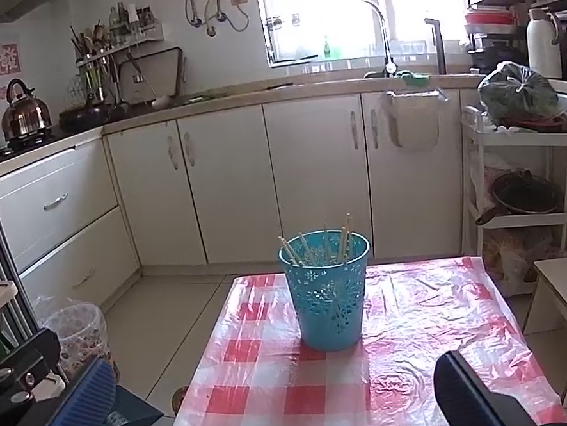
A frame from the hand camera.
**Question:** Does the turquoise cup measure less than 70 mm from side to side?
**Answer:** No.

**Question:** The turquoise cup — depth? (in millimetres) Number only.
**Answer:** 549

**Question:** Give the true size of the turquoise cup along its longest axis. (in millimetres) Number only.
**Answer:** 196

